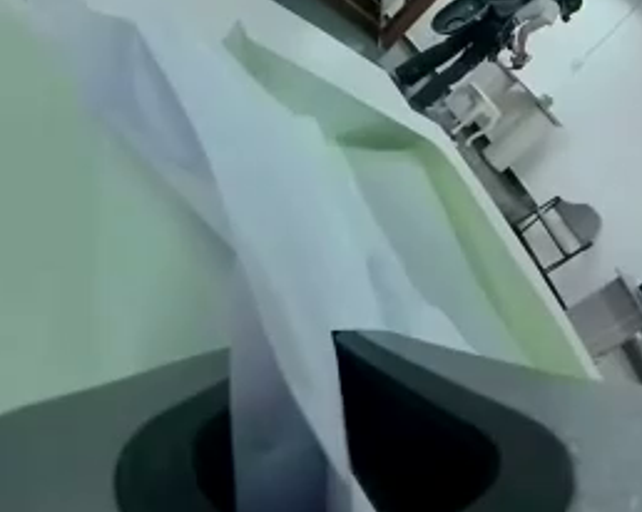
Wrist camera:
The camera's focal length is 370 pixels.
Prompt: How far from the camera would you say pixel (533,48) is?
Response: 300.7 cm

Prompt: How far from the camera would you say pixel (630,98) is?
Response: 249.3 cm

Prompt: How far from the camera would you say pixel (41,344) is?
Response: 10.6 cm

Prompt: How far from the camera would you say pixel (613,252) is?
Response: 273.4 cm

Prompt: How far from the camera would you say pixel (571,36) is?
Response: 275.3 cm

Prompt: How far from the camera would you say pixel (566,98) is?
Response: 287.9 cm

